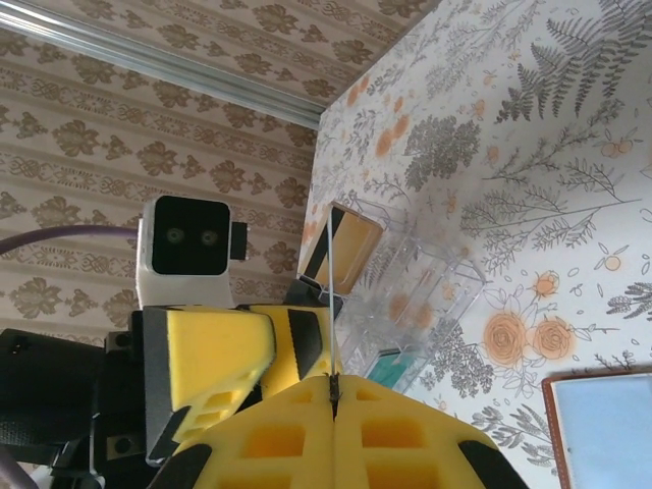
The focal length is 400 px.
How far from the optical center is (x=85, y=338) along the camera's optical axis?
67.3 cm

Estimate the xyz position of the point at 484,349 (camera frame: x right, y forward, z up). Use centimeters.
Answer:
(12.8, 32.7, -8.7)

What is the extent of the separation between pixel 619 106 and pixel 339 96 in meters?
0.562

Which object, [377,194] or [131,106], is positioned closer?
[377,194]

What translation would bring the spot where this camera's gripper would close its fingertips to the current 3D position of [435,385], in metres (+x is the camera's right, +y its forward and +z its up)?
(0.099, 0.279, -0.097)

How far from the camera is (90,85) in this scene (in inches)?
28.10

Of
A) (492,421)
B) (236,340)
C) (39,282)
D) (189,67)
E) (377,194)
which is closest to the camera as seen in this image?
(236,340)

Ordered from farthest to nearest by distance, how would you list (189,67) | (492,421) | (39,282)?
1. (189,67)
2. (39,282)
3. (492,421)

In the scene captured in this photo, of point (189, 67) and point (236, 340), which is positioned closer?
point (236, 340)

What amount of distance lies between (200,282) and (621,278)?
25.0cm

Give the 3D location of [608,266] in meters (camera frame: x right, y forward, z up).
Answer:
(0.177, 0.250, -0.014)

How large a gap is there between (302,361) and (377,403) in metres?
0.081

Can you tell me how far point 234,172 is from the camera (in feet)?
2.656

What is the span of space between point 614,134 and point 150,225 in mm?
294

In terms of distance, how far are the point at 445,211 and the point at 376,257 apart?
134 mm

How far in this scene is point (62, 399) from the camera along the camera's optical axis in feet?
0.697

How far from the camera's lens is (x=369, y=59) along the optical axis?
0.680 m

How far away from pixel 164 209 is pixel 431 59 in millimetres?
407

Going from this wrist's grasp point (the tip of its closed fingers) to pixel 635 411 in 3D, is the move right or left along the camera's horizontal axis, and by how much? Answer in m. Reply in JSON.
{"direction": "right", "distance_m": 0.166}

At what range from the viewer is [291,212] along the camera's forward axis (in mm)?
854

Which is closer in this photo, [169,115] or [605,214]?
[605,214]

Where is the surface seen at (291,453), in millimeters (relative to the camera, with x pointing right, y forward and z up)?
(-7, 71, -37)

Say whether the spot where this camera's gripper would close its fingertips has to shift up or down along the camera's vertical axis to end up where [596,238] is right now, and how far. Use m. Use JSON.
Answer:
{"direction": "up", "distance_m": 0.039}

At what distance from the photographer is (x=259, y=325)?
0.137m

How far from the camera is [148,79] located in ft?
2.480

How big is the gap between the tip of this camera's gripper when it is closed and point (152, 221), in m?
0.147

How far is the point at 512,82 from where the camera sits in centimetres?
35.3
